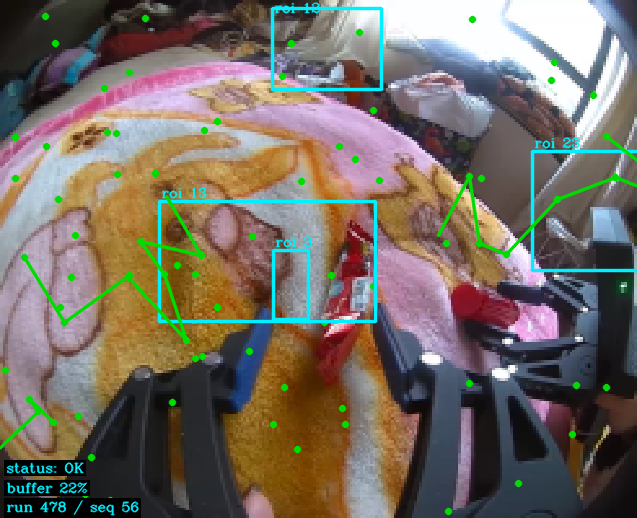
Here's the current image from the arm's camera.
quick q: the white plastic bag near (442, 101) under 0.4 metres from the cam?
No
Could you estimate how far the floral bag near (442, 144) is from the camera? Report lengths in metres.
0.878
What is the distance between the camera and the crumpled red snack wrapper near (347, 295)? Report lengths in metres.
0.130
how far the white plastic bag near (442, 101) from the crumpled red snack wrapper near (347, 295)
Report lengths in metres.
1.022
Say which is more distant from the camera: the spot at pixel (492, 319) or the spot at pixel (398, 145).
spot at pixel (398, 145)
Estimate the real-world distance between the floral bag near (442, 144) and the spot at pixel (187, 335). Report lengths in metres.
1.102
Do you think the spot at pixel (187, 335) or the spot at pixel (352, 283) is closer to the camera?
spot at pixel (187, 335)
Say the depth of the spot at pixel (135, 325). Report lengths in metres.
0.101
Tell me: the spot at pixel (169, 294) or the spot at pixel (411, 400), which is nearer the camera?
spot at pixel (411, 400)
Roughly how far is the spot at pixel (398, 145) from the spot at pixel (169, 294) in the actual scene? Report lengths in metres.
0.320
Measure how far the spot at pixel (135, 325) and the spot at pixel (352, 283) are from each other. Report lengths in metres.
0.126
